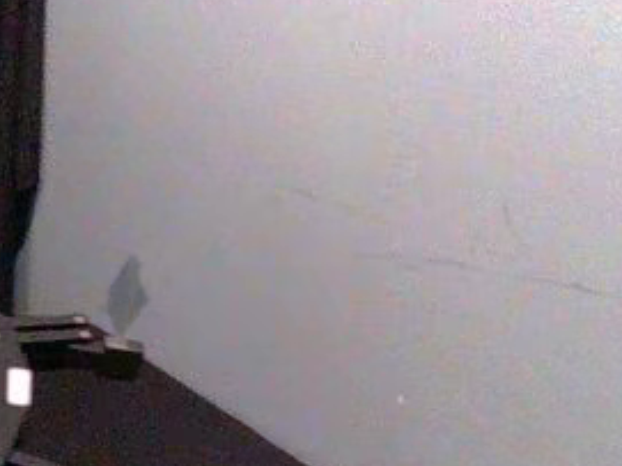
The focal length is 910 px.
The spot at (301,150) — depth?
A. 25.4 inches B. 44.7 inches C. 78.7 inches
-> A. 25.4 inches
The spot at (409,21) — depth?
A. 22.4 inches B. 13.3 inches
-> A. 22.4 inches
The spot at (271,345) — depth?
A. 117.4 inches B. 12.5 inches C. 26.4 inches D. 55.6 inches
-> C. 26.4 inches
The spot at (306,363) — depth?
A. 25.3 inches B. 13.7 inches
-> A. 25.3 inches
